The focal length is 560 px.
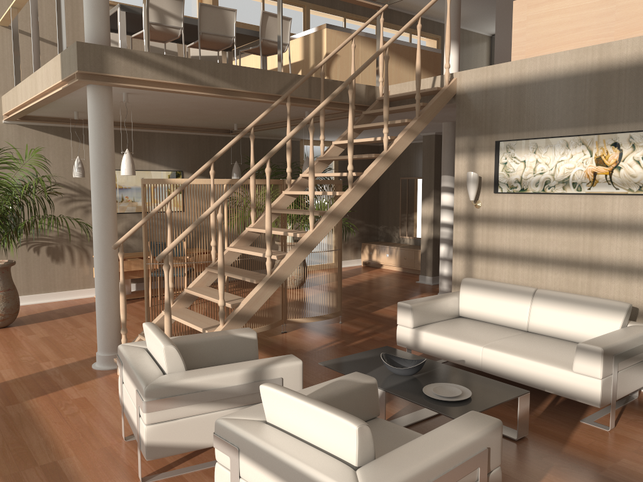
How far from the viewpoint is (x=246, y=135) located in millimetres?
9246

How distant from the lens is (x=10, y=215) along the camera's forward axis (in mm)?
6160

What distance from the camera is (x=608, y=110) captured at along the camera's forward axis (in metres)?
4.41

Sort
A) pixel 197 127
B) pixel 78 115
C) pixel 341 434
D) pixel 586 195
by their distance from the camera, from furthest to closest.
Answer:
pixel 197 127, pixel 78 115, pixel 586 195, pixel 341 434

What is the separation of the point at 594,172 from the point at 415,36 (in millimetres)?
7931

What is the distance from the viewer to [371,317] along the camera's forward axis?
6.70m

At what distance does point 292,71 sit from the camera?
25.3 feet

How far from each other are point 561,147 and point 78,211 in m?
6.21

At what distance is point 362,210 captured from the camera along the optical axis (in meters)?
11.0

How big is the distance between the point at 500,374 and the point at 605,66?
256 cm

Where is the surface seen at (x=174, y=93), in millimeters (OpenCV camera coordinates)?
(-1449, -1449, 5481)

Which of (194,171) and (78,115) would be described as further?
(194,171)

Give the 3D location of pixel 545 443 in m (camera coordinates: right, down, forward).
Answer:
(1.38, 1.25, 3.42)

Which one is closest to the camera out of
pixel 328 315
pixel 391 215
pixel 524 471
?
pixel 524 471

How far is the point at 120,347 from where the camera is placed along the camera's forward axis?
3485 millimetres

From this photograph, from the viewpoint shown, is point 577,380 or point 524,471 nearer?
point 524,471

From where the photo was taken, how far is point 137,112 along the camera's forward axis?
6900 millimetres

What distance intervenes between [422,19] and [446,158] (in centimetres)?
566

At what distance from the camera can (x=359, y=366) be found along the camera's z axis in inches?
155

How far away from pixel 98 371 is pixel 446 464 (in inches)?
141

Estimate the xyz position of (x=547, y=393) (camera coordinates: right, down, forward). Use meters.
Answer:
(1.72, 1.16, 4.24)

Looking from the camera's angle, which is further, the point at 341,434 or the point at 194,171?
the point at 194,171

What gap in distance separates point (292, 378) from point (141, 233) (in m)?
5.79
